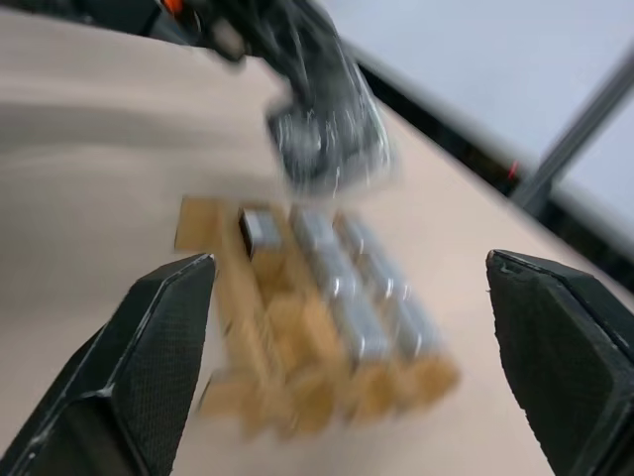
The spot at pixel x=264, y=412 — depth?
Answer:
The camera is 7.8 in from the spot at pixel x=264, y=412.
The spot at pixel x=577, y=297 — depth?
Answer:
The camera is 2.7 in from the spot at pixel x=577, y=297.
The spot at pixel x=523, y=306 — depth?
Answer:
The camera is 3.2 in from the spot at pixel x=523, y=306.
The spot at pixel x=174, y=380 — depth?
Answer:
The camera is 2.9 in from the spot at pixel x=174, y=380.
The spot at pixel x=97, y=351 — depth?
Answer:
The camera is 2.4 in from the spot at pixel x=97, y=351.
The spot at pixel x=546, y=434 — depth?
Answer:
The camera is 2.8 in from the spot at pixel x=546, y=434.
